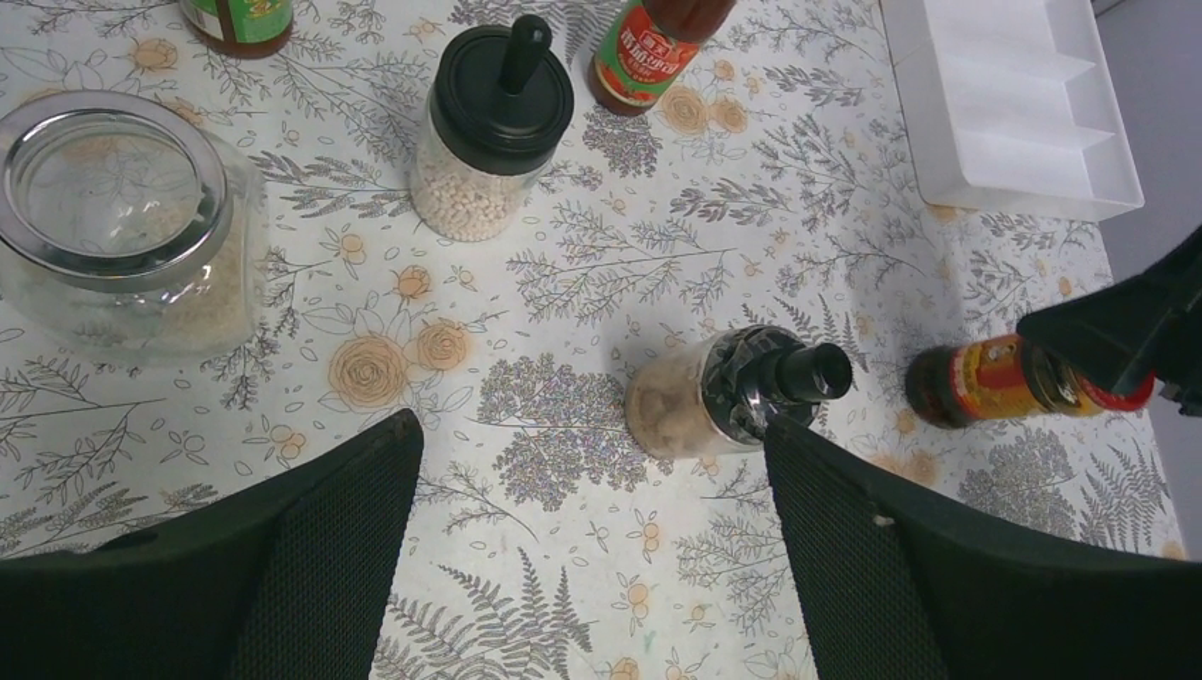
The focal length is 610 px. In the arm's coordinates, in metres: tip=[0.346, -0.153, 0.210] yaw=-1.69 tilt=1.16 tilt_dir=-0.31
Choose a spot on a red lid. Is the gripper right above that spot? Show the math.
Red lid: pixel (1133, 400)
Spot straight below the gripper: (449, 466)
Error right in the image ≈ 0.367 m
Error up in the image ≈ 0.041 m
Image right, in the arm's axes = (cos(yaw), sin(yaw)) = (cos(-1.69), sin(-1.69)) = (-0.119, -0.993)
Image up, in the arm's axes = (-sin(yaw), cos(yaw)) = (0.993, -0.119)
Move = error right * image right + error up * image up = 0.367 * (-0.119, -0.993) + 0.041 * (0.993, -0.119) = (-0.003, -0.369) m
Goal = tip + move = (0.346, -0.153) + (-0.003, -0.369) = (0.343, -0.522) m
Length of the move = sqrt((-0.003)^2 + (-0.369)^2) = 0.369 m
Lined up (within 0.02 m)? 0.369 >= 0.02, so no
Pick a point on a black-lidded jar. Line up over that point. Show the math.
Black-lidded jar: pixel (498, 112)
Spot straight below the gripper: (449, 466)
Error right in the image ≈ -0.008 m (as if seen from straight overhead; perspective puts the point's pixel right of the landing spot)
Error up in the image ≈ 0.144 m
Image right, in the arm's axes = (cos(yaw), sin(yaw)) = (cos(-1.69), sin(-1.69)) = (-0.119, -0.993)
Image up, in the arm's axes = (-sin(yaw), cos(yaw)) = (0.993, -0.119)
Move = error right * image right + error up * image up = -0.008 * (-0.119, -0.993) + 0.144 * (0.993, -0.119) = (0.144, -0.009) m
Goal = tip + move = (0.346, -0.153) + (0.144, -0.009) = (0.490, -0.162) m
Length of the move = sqrt(0.144^2 + (-0.009)^2) = 0.144 m
Lined up before the move (within 0.02 m)? 0.144 >= 0.02, so no
